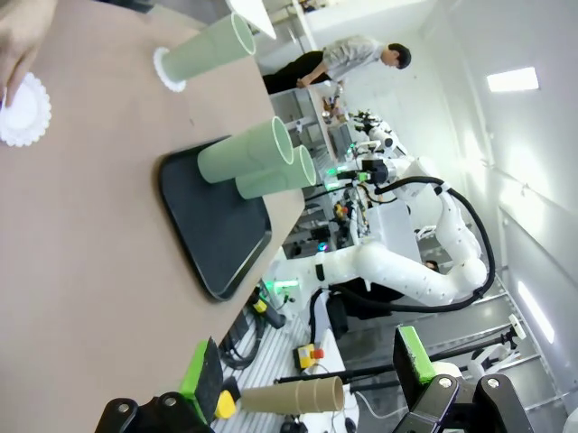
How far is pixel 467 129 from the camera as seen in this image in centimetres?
423.3

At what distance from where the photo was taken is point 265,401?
721 millimetres

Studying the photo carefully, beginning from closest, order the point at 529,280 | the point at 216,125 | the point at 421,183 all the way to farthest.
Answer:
the point at 216,125 → the point at 421,183 → the point at 529,280

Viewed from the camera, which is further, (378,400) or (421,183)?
(378,400)

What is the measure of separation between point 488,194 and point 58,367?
4.877m

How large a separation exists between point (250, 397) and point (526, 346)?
3314 mm

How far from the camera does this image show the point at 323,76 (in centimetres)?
245.7

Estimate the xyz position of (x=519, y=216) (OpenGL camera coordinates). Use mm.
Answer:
(2693, 68, -3169)

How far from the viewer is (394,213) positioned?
102.13 inches

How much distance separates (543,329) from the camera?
8.487 ft

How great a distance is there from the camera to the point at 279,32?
140.78 inches

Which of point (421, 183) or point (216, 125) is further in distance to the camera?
point (421, 183)

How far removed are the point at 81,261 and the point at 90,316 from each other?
6.1 centimetres

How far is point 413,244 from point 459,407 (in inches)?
98.13

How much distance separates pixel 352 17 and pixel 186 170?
12.059ft

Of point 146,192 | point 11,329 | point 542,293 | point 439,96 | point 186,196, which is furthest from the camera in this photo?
point 439,96

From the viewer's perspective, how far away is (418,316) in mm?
3884

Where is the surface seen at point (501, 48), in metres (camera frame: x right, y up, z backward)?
(2.158, 1.763, -2.486)

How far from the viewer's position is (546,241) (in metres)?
2.620

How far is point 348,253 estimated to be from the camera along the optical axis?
1.048 metres

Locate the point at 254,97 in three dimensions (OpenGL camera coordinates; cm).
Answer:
(-10.2, 38.1, -95.4)

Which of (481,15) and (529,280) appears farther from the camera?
(529,280)

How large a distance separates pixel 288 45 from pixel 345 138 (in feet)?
6.365
